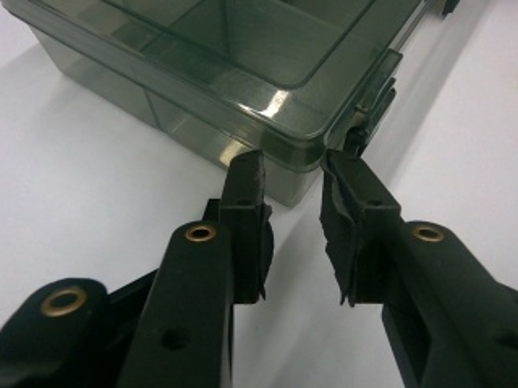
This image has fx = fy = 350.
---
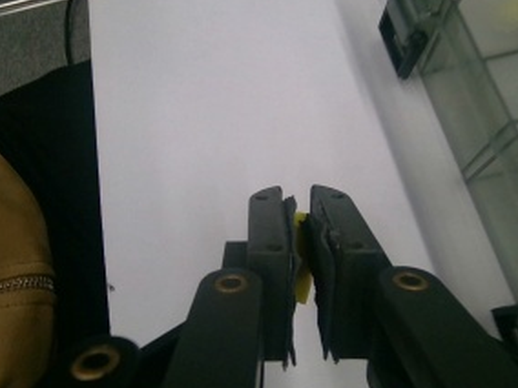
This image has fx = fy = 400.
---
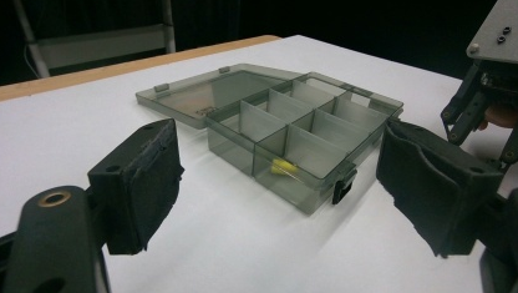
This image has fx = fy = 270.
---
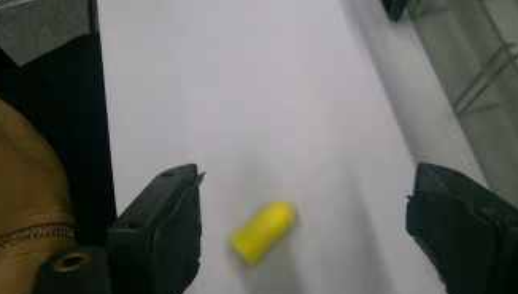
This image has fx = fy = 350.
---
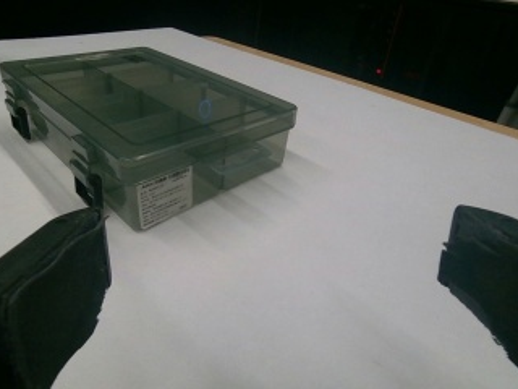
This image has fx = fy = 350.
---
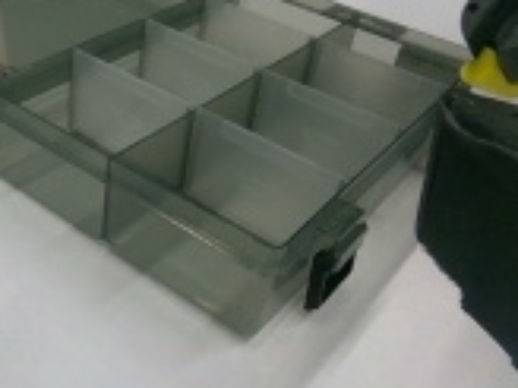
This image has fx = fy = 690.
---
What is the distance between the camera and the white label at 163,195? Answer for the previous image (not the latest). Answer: ~0.189 meters
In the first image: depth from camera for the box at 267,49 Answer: ~0.110 meters
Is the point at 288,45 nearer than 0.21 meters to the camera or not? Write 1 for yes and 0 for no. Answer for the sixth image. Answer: 0
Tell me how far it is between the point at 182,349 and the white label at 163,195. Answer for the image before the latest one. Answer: ~0.083 meters
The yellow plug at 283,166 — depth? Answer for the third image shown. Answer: ~0.210 meters
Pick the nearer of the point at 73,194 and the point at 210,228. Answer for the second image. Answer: the point at 210,228
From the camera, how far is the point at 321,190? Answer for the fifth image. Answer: ~0.248 meters
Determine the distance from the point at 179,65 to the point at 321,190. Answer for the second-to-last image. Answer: ~0.176 meters
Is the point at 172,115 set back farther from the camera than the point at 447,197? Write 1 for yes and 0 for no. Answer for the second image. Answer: 1
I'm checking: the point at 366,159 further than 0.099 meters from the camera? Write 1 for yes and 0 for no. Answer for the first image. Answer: 1
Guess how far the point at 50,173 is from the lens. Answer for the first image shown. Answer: ~0.140 meters
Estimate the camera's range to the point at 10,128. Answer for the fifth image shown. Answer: ~0.274 meters
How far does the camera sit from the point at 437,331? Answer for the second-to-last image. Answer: ~0.156 meters
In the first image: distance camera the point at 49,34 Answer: ~0.127 meters
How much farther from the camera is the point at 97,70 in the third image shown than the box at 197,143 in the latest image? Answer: 0.206 meters
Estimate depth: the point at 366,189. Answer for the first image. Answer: ~0.080 meters
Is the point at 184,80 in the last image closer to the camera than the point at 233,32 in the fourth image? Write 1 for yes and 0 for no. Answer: 0
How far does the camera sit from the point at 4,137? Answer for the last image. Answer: ~0.251 meters
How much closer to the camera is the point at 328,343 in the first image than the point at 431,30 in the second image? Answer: 0.023 meters
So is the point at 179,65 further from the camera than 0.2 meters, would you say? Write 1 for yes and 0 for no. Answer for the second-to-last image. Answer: 1
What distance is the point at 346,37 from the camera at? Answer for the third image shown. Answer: ~1.097 meters
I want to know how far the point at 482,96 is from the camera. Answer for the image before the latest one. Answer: ~1.496 meters
